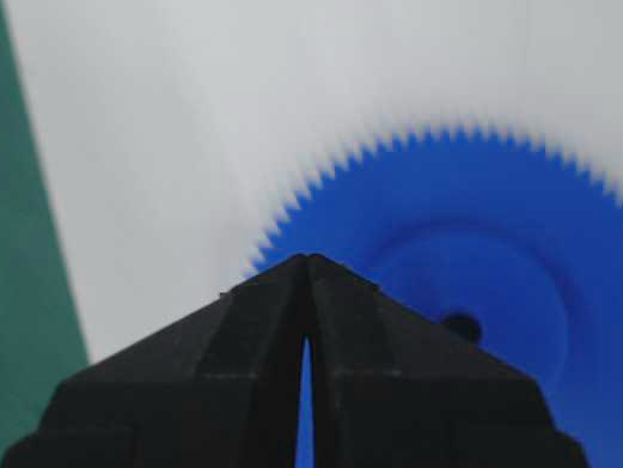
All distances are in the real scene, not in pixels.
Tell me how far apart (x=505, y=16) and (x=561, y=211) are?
0.072 m

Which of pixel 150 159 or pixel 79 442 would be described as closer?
pixel 79 442

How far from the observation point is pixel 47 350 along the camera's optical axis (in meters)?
0.258

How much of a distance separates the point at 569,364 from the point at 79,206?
6.58 inches

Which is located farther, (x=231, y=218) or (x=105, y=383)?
(x=231, y=218)

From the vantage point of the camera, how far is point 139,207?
265mm

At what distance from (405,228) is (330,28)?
3.12 inches

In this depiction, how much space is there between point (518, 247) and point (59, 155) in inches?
6.22

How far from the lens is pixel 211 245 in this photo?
0.846 ft

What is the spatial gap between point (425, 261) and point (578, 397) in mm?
59

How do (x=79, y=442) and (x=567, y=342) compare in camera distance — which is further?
(x=567, y=342)

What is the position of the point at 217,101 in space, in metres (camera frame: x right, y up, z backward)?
(-0.033, 0.046, -0.271)

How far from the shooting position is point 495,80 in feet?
0.835

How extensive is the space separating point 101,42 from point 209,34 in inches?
1.55

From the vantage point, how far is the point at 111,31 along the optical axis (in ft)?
0.917

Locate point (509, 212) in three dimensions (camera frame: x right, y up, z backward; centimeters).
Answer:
(6.0, 0.6, -23.4)

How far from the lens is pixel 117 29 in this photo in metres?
0.280

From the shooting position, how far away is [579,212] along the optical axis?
9.04 inches

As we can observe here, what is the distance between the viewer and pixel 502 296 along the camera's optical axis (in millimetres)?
232

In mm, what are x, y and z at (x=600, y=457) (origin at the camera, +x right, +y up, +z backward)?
(83, -64, -221)

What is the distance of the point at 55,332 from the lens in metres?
0.259
